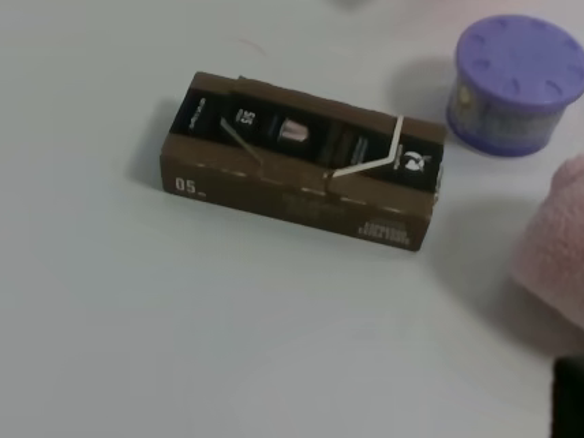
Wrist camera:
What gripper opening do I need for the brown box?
The width across the brown box works out to 2.9 inches.
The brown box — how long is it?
The true length of the brown box, not its pixel size, is 5.9 inches.
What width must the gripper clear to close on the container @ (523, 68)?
The true width of the container @ (523, 68) is 2.6 inches.
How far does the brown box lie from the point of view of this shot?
The distance from the camera to the brown box is 18.0 inches.
